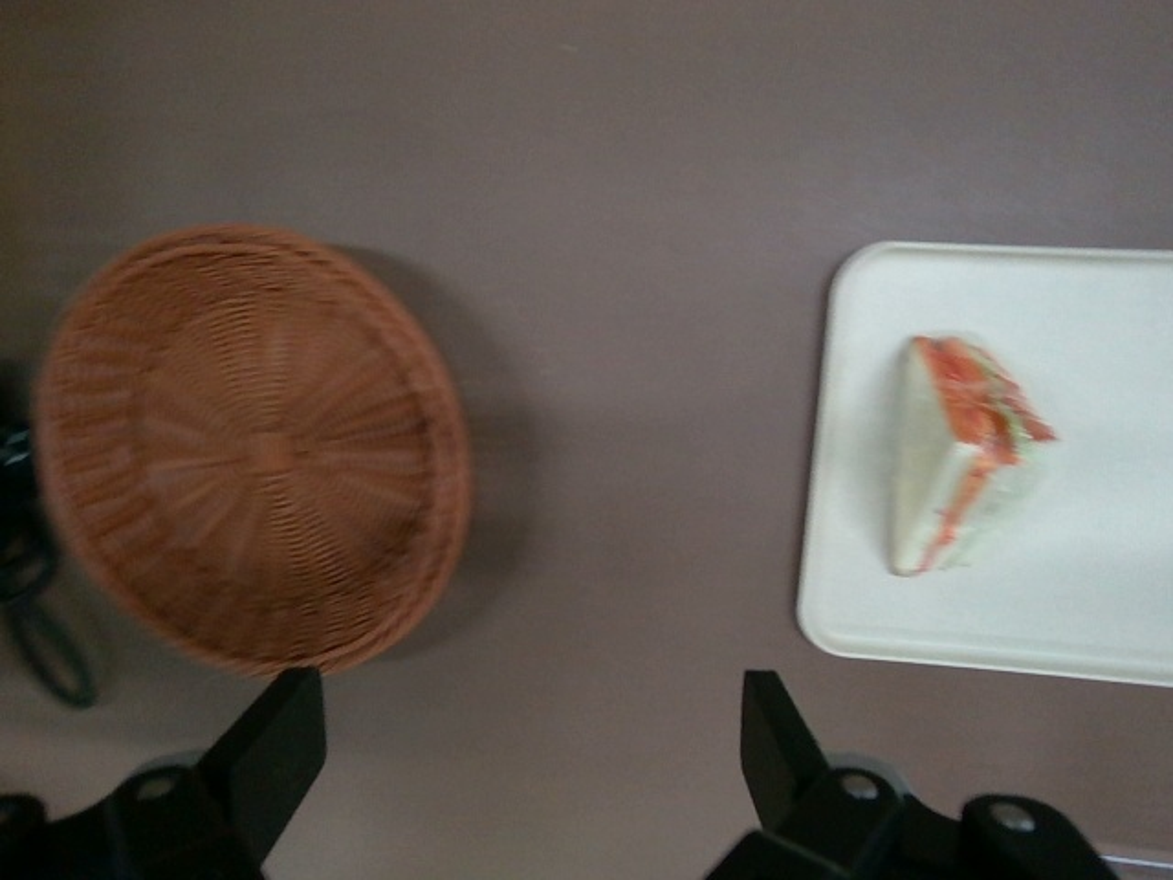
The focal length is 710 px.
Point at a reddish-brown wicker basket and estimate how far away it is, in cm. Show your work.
Position in the image: (248, 440)
Endpoints: (75, 303), (438, 594)
Span in pixels = sqrt((438 - 75)^2 + (594 - 303)^2) = 465 px
Actual span: about 28.8 cm
Distance from the camera = focal length * actual span / span in pixels = 710 * 28.8 / 465 = 44.0 cm
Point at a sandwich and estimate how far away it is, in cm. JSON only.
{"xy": [963, 451], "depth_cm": 34.8}
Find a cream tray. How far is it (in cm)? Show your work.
Position in the image: (1080, 312)
Endpoints: (983, 669), (998, 245)
Span in pixels = sqrt((998 - 983)^2 + (669 - 245)^2) = 424 px
Actual span: about 27.0 cm
Distance from the camera = focal length * actual span / span in pixels = 710 * 27.0 / 424 = 45.2 cm
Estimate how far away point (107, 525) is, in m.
0.488
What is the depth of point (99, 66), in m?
0.461
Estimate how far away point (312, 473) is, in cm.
48.6
